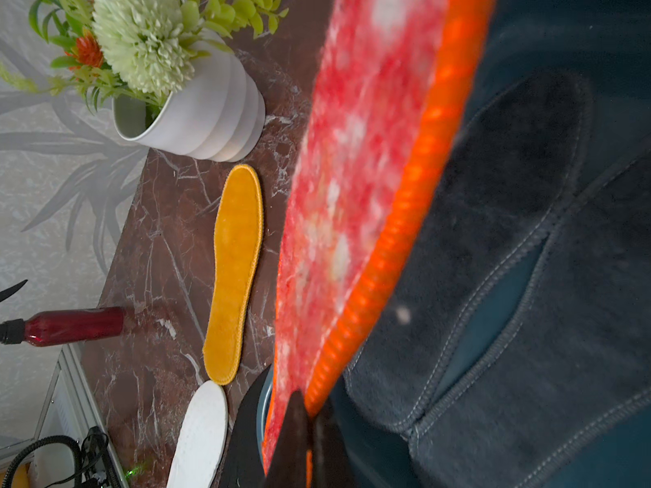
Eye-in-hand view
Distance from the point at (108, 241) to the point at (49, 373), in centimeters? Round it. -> 31 centimeters
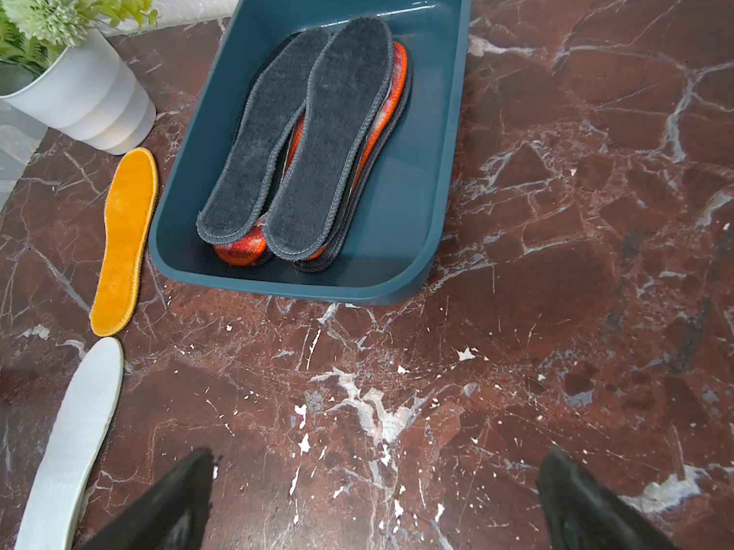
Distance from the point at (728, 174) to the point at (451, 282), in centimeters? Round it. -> 21 centimeters
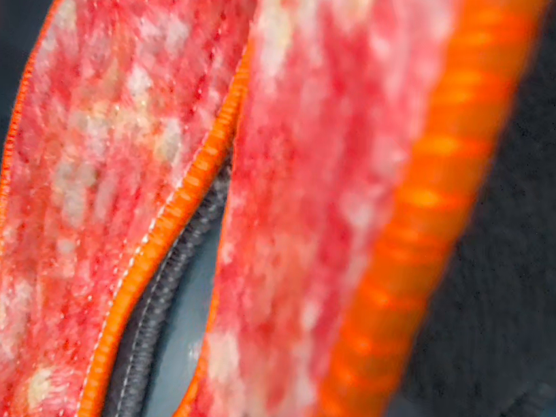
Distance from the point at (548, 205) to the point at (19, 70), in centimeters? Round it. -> 16 centimeters
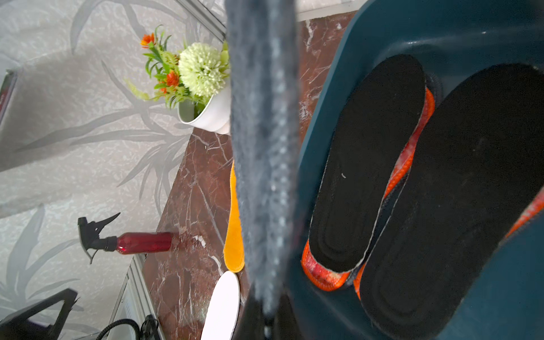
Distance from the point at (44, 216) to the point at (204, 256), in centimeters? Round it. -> 42 centimeters
